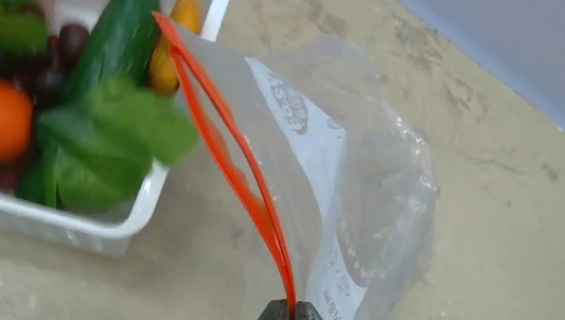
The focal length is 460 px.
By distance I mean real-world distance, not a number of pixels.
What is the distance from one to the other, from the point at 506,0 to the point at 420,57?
0.337 feet

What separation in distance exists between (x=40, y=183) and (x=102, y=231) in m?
0.061

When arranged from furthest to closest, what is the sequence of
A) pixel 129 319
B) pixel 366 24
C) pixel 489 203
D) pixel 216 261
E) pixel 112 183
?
pixel 366 24
pixel 489 203
pixel 216 261
pixel 129 319
pixel 112 183

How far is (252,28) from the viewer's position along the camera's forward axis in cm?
44.7

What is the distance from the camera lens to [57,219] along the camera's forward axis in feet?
0.789

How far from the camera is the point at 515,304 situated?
391 millimetres

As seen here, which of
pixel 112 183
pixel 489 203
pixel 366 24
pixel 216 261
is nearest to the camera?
pixel 112 183

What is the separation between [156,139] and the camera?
0.272 metres

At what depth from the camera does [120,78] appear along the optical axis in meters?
0.289

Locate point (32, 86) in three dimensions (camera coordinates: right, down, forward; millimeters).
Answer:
(-156, -46, 296)

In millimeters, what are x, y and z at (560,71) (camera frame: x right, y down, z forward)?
(301, -96, 493)

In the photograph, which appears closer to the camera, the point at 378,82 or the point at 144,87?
the point at 144,87

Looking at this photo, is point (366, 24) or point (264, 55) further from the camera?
point (366, 24)

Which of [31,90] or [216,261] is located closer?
[31,90]

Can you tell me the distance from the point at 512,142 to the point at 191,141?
0.361 metres

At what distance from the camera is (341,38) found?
0.466m

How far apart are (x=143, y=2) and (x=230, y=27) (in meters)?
0.144

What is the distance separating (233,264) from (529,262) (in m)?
0.279

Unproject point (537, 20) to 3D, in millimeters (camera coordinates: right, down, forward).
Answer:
(263, -143, 474)

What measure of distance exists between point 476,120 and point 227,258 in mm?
303

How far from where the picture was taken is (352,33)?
48.1 cm

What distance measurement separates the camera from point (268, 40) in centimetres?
44.5

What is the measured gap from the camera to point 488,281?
1.292ft
